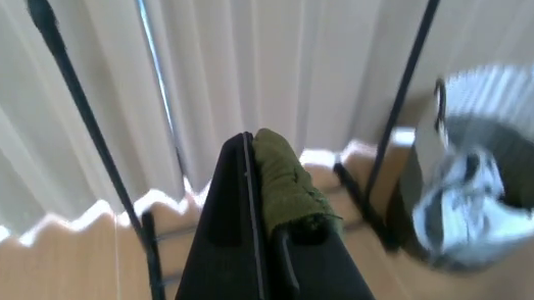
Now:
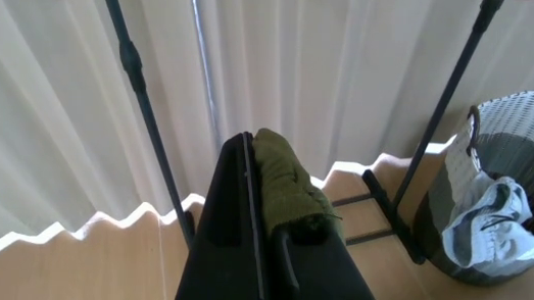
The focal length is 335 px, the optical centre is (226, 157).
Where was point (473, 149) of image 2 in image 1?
[441, 122]
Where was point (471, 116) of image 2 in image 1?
[437, 90]
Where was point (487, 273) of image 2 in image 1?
[462, 261]
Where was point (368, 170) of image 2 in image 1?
[337, 158]
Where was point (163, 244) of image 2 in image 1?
[120, 249]
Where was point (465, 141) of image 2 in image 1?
[432, 117]
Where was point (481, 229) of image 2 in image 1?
[452, 208]
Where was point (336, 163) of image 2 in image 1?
[305, 151]
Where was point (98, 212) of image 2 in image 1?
[49, 214]
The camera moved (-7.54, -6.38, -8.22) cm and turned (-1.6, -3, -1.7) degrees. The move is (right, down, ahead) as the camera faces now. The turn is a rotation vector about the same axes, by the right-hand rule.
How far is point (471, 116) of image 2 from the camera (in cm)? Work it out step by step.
Match in image 1: (437, 90)
Lens distortion: small
Corrected for the turn = (437, 90) rotated by (1.6, 3, 1.7) degrees = (466, 84)
Shift in y = 84 - 116 = -32 px
Pixels from centre = 84 - 157 = -73 px
Depth = (focal length * move down - pixels from centre * move ahead) / shift = (335 * (-6.38) - (-73) * (-8.22)) / (-32) = (-2137.3 - 600.06) / (-32) = -2737.36 / (-32) = 85.5 cm
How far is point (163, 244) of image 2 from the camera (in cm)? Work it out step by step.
Match in image 1: (120, 249)
Lens distortion: small
Corrected for the turn = (120, 249) rotated by (1.6, 3, 1.7) degrees = (137, 235)
Shift in x = 137 - 163 = -26 px
Pixels from centre = 137 - 226 = -89 px
Depth = (focal length * move right - pixels from centre * move ahead) / shift = (335 * (-7.54) - (-89) * (-8.22)) / (-26) = (-2525.9 - 731.58) / (-26) = -3257.48 / (-26) = 125.3 cm
